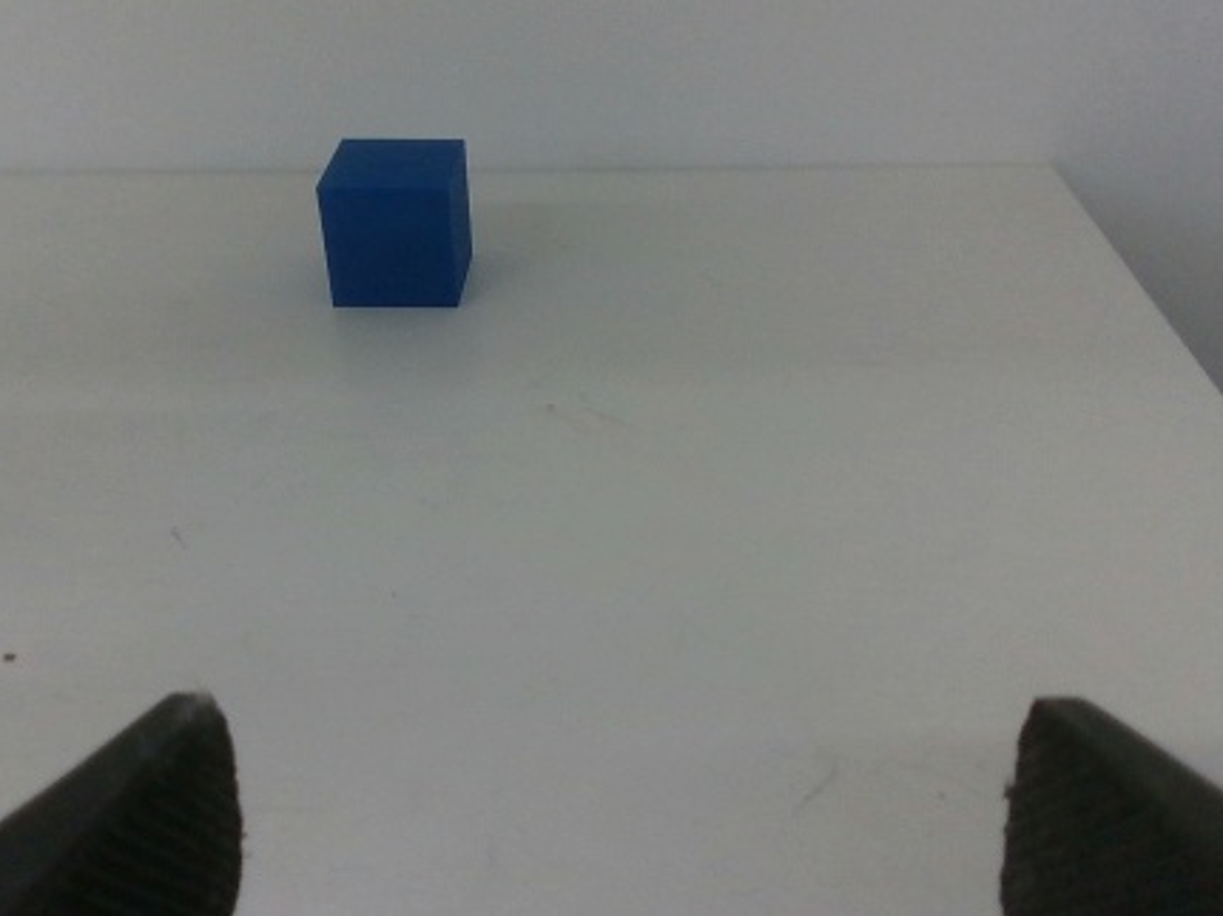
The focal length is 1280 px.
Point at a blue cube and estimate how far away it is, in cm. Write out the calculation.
Location: (393, 220)
Opposite edges: (393, 140), (393, 305)
Span in pixels = 305 − 140 = 165 px
Physical span ≈ 6.7 cm
Distance from the camera = focal length × physical span ÷ span in pixels = 1280 × 6.7 ÷ 165 = 52.0 cm
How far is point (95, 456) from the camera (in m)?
0.434
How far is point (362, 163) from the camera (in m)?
0.508
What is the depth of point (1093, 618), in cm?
35.7
